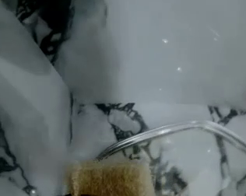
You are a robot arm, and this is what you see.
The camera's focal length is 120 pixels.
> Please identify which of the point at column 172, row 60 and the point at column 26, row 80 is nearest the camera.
The point at column 26, row 80.
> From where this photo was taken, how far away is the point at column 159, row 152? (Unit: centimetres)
13.0 cm.
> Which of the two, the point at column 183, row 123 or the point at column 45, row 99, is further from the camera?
The point at column 183, row 123.
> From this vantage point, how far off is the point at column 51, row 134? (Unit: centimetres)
10.0 cm.
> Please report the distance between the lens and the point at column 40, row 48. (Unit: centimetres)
9.9 cm.
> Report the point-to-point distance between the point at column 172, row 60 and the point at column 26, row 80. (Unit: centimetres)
13.1 cm.
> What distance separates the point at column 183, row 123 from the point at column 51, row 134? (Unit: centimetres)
15.9 cm.
